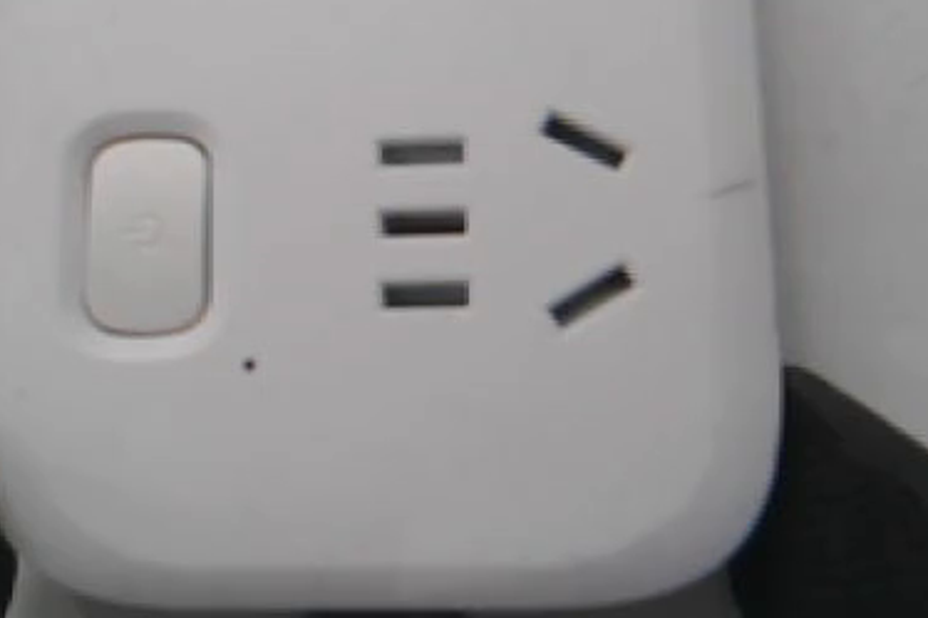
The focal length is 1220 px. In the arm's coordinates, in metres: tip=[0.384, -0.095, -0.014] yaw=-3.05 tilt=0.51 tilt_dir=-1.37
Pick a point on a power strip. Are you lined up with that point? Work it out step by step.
Power strip: pixel (373, 286)
Where the gripper would land: (382, 513)
Error right in the image ≈ 0.000 m
Error up in the image ≈ 0.021 m
Image right, in the arm's axes = (cos(yaw), sin(yaw)) = (cos(-3.05), sin(-3.05)) = (-0.996, -0.091)
Image up, in the arm's axes = (-sin(yaw), cos(yaw)) = (0.091, -0.996)
Move = error right × image right + error up × image up = 0.000 × (-0.996, -0.091) + 0.021 × (0.091, -0.996) = (0.002, -0.021) m
New position = tip + move = (0.384, -0.095) + (0.002, -0.021) = (0.386, -0.116) m
Length of the move = √(0.002² + (-0.021)²) = 0.021 m
Lined up (within 0.02 m)? 0.021 ≥ 0.02, so no
